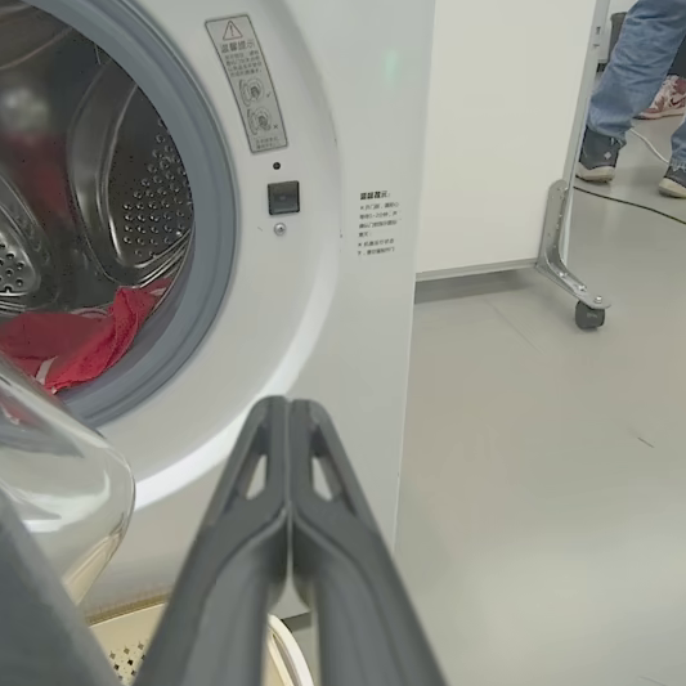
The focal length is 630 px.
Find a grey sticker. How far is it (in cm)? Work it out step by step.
Pixel: (249, 83)
Edges: (226, 17), (274, 149)
Apparent size = √((274 − 226)² + (149 − 17)²) = 140 px
True size ≈ 7.7 cm
Depth = focal length × true size ÷ apparent size = 630 × 7.7 ÷ 140 = 34.6 cm
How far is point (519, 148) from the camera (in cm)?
108.1
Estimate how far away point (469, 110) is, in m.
1.014
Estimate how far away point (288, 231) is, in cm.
41.7
